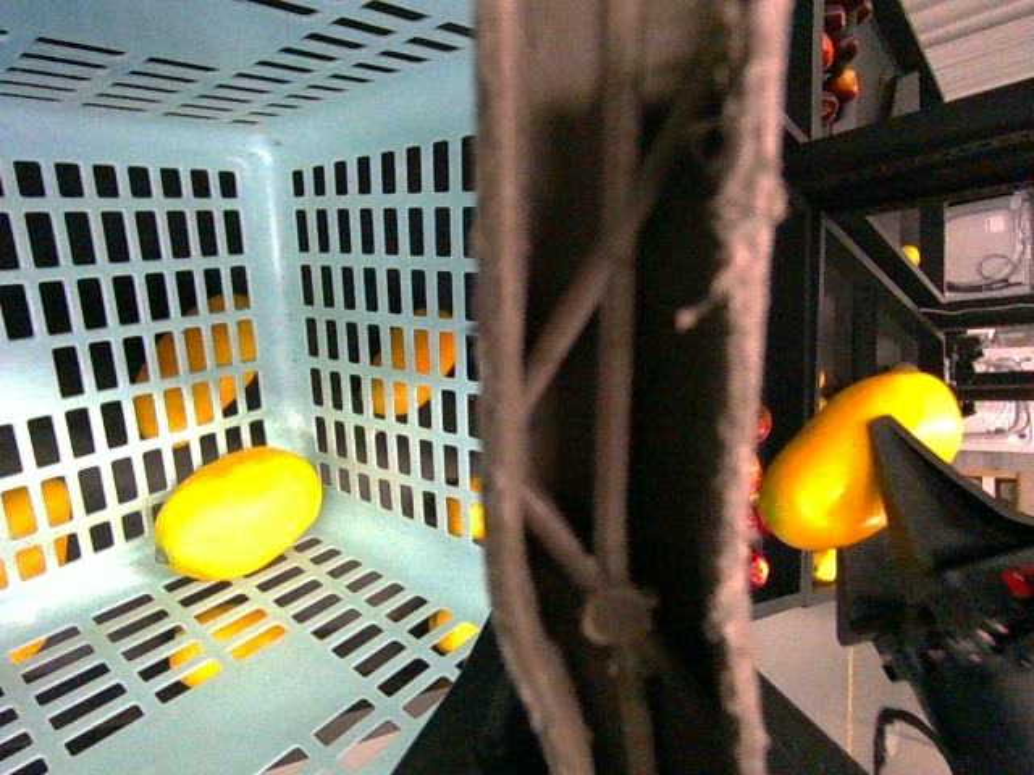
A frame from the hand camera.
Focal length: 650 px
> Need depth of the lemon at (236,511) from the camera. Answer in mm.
about 303mm
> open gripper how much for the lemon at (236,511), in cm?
about 5.7cm
